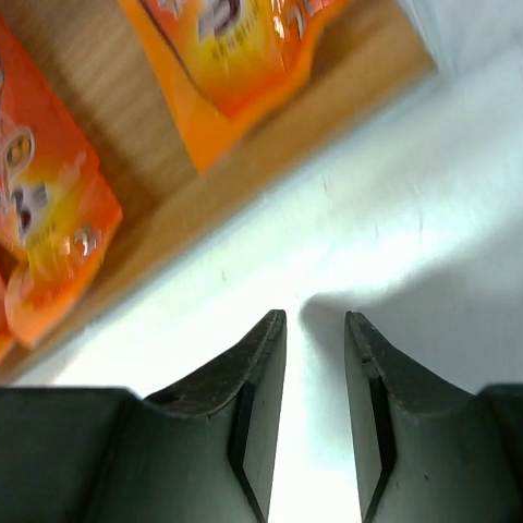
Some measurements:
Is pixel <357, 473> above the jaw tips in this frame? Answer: no
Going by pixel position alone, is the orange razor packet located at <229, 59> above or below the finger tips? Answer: above
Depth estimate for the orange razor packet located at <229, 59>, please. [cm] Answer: 13.3
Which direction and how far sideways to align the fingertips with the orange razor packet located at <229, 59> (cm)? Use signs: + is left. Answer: 2.4
